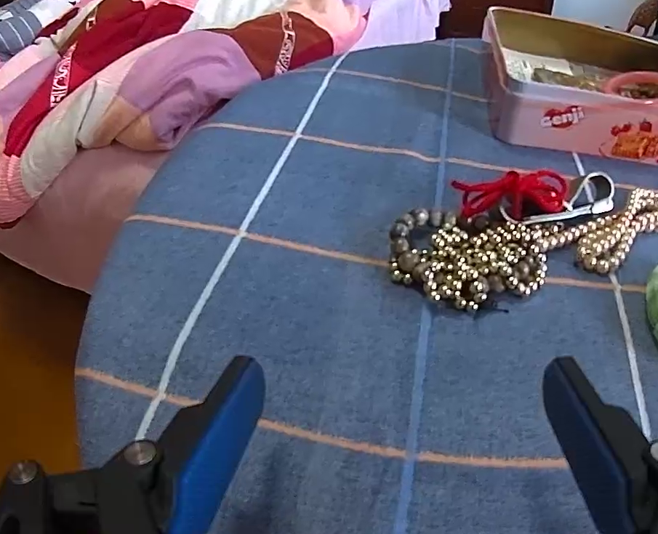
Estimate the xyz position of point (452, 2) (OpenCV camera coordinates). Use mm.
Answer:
(545, -1252, 1776)

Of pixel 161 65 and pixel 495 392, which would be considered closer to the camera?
pixel 495 392

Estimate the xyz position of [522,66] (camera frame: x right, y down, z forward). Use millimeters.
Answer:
(164, -175, 332)

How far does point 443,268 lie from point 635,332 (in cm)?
9.3

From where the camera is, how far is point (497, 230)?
0.641 feet

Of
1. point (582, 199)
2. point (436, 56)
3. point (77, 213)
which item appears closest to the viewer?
point (582, 199)

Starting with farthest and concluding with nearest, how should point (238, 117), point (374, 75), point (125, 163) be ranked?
point (125, 163)
point (374, 75)
point (238, 117)

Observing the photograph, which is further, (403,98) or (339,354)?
(403,98)

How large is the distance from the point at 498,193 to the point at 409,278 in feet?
0.196

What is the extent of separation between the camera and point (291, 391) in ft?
0.503

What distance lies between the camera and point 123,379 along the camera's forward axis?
15.4 cm

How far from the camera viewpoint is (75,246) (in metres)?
0.698

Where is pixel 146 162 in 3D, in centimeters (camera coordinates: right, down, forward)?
(-24.8, -13.5, 55.0)

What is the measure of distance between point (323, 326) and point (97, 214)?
0.572 metres

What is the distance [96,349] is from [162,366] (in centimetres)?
3.3

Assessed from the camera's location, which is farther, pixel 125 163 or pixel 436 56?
pixel 125 163

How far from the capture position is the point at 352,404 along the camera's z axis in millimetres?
150

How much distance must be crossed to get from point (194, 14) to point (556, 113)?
28.23 inches

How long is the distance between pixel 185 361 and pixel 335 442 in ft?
0.209

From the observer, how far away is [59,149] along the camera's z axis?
55.3 cm

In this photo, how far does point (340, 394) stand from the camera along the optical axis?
15.3 centimetres

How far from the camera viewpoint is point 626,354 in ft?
0.506

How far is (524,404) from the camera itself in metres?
0.146
